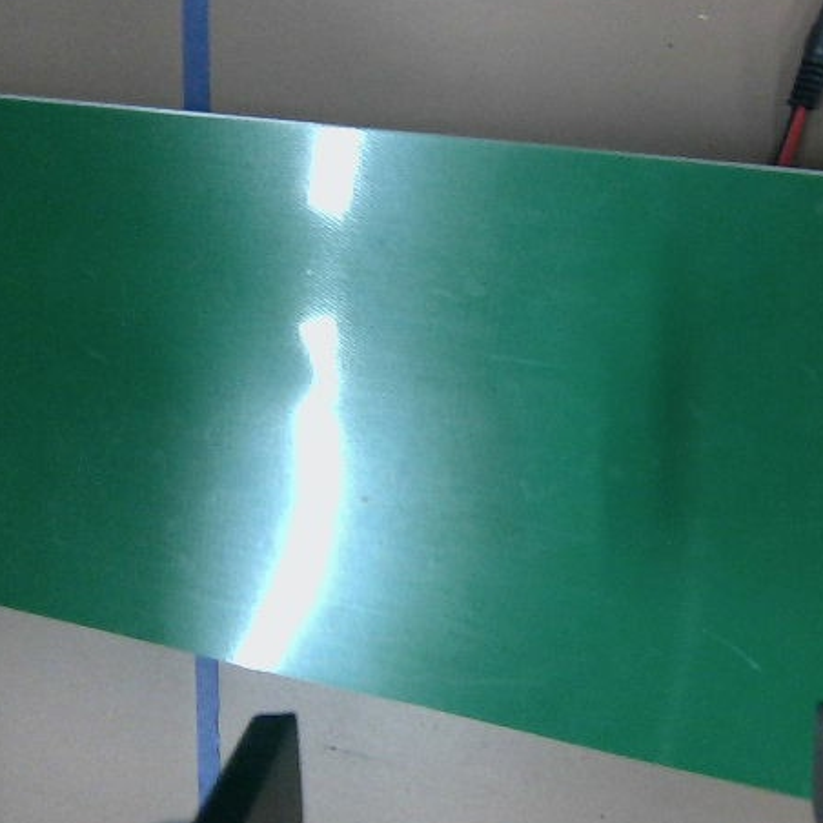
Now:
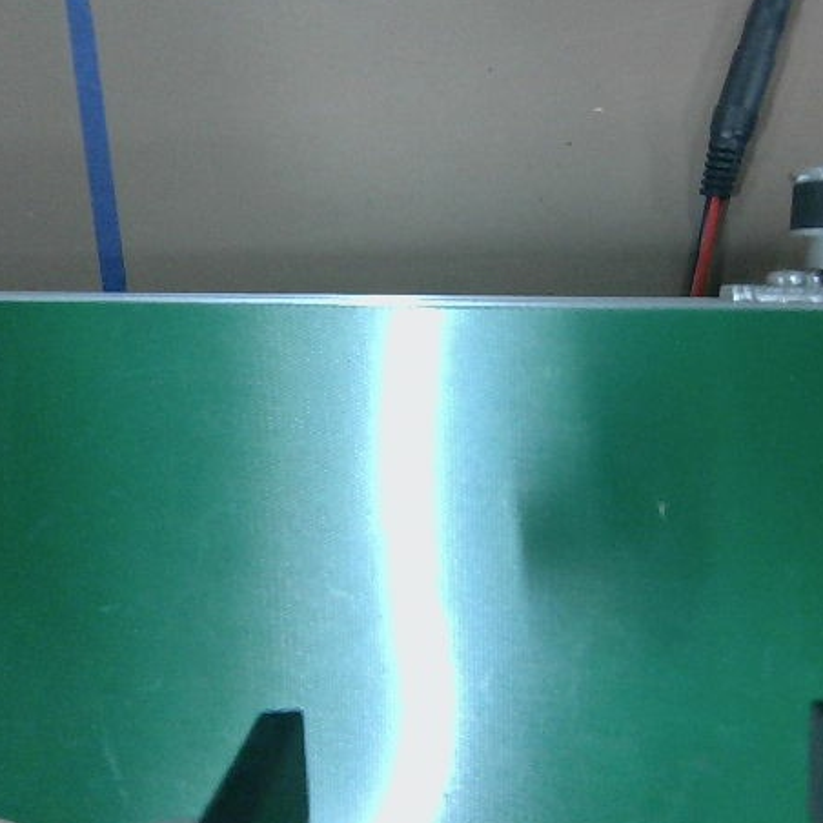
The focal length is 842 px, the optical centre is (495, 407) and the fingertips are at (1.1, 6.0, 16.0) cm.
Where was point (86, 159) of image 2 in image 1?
[182, 3]
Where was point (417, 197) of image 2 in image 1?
[522, 76]
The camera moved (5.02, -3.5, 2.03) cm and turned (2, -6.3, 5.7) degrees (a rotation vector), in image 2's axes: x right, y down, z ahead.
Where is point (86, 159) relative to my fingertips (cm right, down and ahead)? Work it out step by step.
In image 1: (182, 3)
Lens distortion: small
With the camera's turn undone = (182, 3) rotated by (-2, 6.3, -5.7) degrees = (253, 79)
Shift in x = 253 − 86 = 167 px
Pixels from centre = 253 − 495 = -242 px
Depth = (focal length × move right − pixels from centre × move ahead) / shift = (842 × 5.02 − (-242) × 2.03) / 167 = (4226.84 − (-491.26)) / 167 = 4718.1 / 167 = 28.3 cm
Right of the camera = (x − centre x) × depth / focal length = (86 − 495) × 28.3 / 842 = -13.7 cm
Down from the camera = (y − centre y) × depth / focal length = (159 − 407) × 28.3 / 842 = -8.3 cm
Offset = (right, down, depth) − fingertips = (-13.7, -8.3, 28.3) − (1.1, 6.0, 16.0) = (-14.8, -14.3, 12.3) cm
Would closing now pinch that exact spot? no
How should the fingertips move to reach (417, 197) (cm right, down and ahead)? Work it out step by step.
In image 1: (522, 76)
Lens distortion: small
With the camera's turn undone = (522, 76) rotated by (-2, 6.3, -5.7) degrees = (583, 102)
Shift in x = 583 − 417 = 166 px
Pixels from centre = 583 − 495 = 88 px
Depth = (focal length × move right − pixels from centre × move ahead) / shift = (842 × 5.02 − 88 × 2.03) / 166 = (4226.84 − 178.64) / 166 = 4048.2 / 166 = 24.4 cm
Right of the camera = (x − centre x) × depth / focal length = (417 − 495) × 24.4 / 842 = -2.3 cm
Down from the camera = (y − centre y) × depth / focal length = (197 − 407) × 24.4 / 842 = -6.1 cm
Offset = (right, down, depth) − fingertips = (-2.3, -6.1, 24.4) − (1.1, 6.0, 16.0) = (-3.4, -12.1, 8.4) cm
Would closing now pinch that exact spot? no
